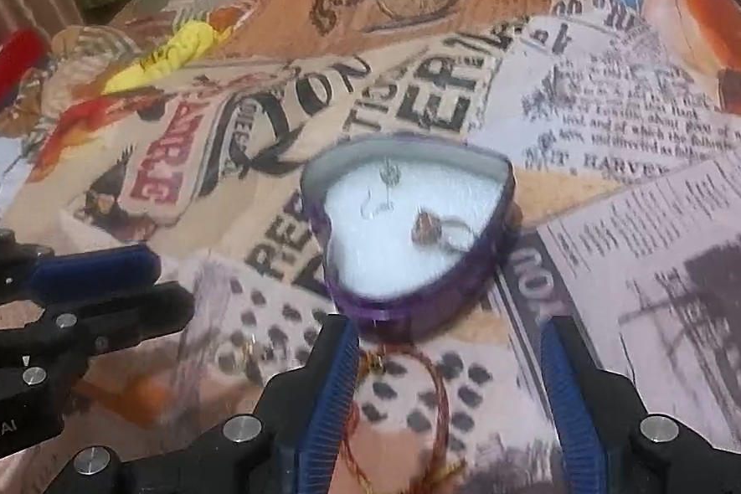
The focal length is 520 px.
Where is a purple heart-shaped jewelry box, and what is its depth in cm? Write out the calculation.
Position in the image: (410, 316)
Endpoints: (316, 237), (507, 237)
Apparent span = 507 - 316 = 191 px
Actual span ≈ 8.3 cm
Depth = focal length · actual span / apparent span = 520 · 8.3 / 191 = 22.6 cm
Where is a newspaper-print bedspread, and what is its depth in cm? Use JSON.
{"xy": [685, 97], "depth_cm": 29.4}
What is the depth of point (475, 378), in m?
0.196
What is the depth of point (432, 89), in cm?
31.9
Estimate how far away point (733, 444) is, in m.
0.157
